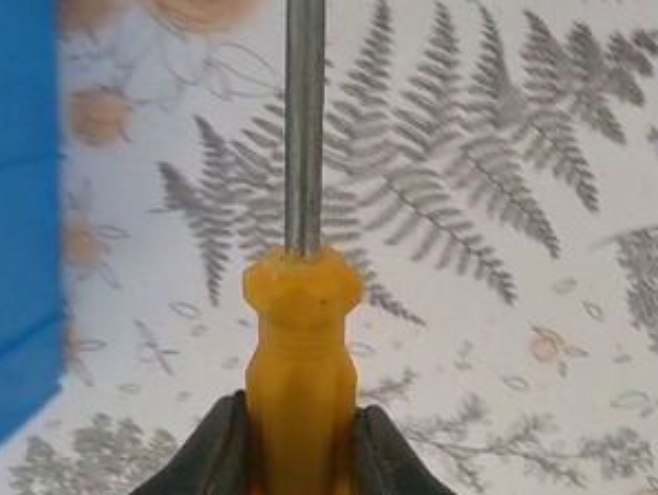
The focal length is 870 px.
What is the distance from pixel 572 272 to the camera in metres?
0.27

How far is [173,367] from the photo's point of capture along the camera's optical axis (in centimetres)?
29.2

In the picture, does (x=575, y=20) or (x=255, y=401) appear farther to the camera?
(x=575, y=20)

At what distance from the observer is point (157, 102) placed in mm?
276

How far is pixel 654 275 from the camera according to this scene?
0.27m

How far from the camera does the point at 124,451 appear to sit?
301 mm

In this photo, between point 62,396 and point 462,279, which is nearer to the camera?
point 462,279

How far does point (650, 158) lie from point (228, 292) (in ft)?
0.45

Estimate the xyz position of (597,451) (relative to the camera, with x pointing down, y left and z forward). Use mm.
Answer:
(66, -87, 279)

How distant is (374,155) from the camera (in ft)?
0.89

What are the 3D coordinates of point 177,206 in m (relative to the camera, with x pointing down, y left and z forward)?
(-0.013, 0.049, 0.281)

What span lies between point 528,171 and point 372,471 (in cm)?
17.4

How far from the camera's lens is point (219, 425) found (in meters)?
0.13

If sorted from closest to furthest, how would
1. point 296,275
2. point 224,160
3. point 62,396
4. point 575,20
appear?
point 296,275 → point 575,20 → point 224,160 → point 62,396

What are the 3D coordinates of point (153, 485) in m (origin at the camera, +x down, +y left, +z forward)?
(0.028, 0.021, 0.101)

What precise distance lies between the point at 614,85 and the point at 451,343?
0.301 feet

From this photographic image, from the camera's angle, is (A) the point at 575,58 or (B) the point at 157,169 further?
(B) the point at 157,169

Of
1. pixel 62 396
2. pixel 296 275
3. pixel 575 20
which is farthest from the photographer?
pixel 62 396

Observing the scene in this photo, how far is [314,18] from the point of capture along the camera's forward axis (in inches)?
4.78

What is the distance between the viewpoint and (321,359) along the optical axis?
0.13m

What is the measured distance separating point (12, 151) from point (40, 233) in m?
0.03

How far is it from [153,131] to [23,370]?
8.4cm

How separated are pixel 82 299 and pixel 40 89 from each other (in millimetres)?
71
